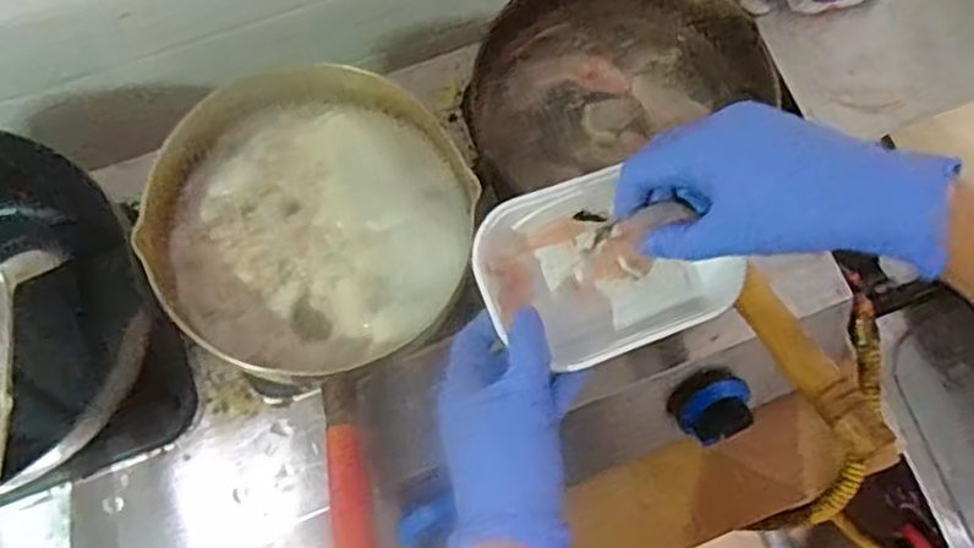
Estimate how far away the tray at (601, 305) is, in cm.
43.5
